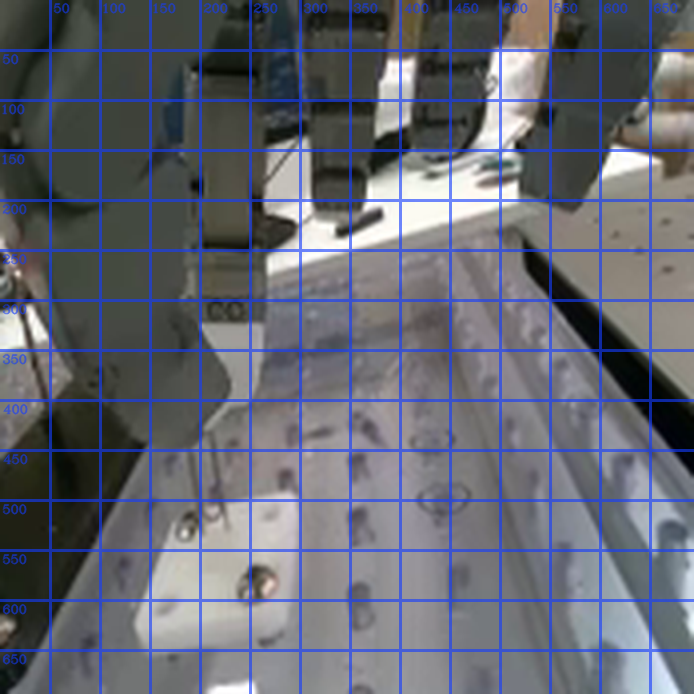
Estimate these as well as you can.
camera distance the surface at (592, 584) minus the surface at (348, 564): -2.2 cm
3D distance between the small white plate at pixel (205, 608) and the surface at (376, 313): 17.0 cm
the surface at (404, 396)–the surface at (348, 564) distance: 7.2 cm
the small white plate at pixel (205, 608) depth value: 13.5 cm
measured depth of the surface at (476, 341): 23.1 cm
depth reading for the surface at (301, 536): 16.0 cm
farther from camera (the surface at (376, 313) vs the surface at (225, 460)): The surface at (376, 313)
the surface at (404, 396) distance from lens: 20.9 cm
